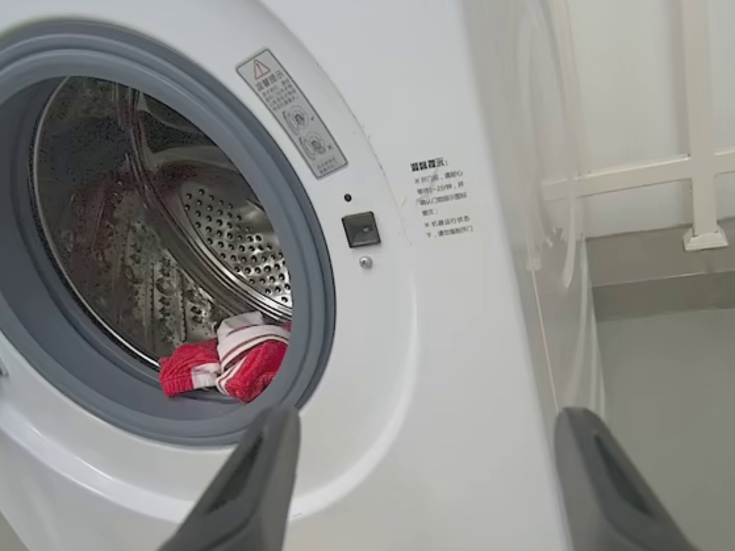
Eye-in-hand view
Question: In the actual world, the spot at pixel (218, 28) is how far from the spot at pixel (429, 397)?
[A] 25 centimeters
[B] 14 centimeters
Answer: A

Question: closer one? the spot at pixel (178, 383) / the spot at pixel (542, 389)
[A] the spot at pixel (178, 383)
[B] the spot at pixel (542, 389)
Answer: B

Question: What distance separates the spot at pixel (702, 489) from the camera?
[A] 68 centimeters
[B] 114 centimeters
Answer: A

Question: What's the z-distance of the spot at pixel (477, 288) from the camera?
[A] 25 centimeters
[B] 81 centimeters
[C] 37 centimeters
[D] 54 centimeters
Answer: C

